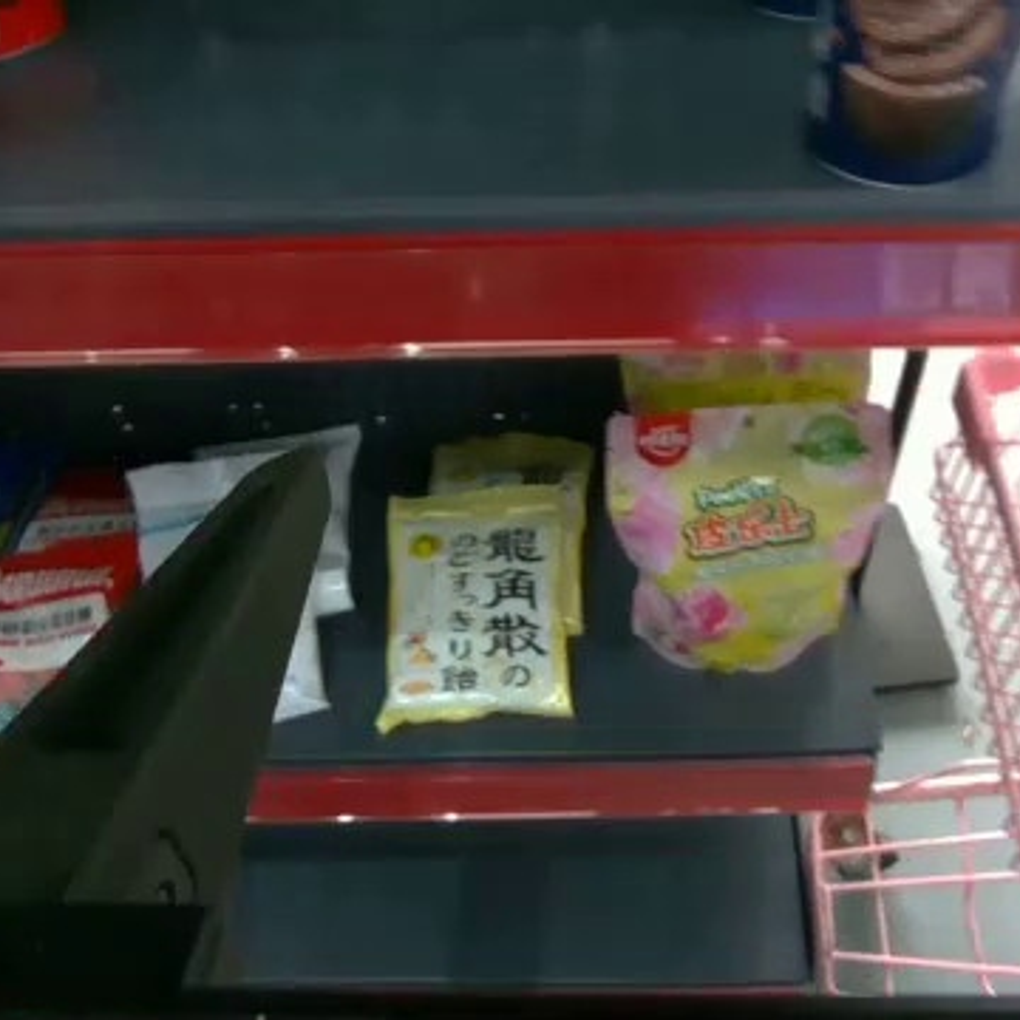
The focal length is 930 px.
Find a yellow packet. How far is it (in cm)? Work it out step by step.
Pixel: (477, 653)
Endpoints: (393, 611), (560, 604)
Size in the image = sqrt((560 - 393)**2 + (611 - 604)**2) = 167 px
Physical size ~ 12.2 cm
Depth = focal length * physical size / size in the image = 930 * 12.2 / 167 = 67.9 cm
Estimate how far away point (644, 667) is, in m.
0.681
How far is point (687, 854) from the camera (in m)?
1.029
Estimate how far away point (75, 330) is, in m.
0.302
